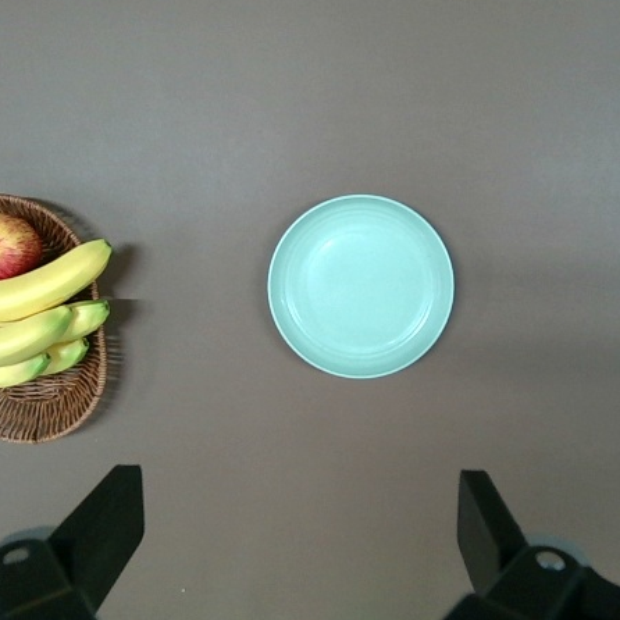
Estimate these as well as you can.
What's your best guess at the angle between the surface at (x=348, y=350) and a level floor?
around 21°
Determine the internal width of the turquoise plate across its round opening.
around 7.3 inches
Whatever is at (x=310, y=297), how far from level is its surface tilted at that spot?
around 9°
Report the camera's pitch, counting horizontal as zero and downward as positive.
around 78°
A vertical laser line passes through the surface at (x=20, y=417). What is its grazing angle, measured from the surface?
around 58°
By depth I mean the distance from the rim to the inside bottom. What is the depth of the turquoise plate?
around 0.7 inches
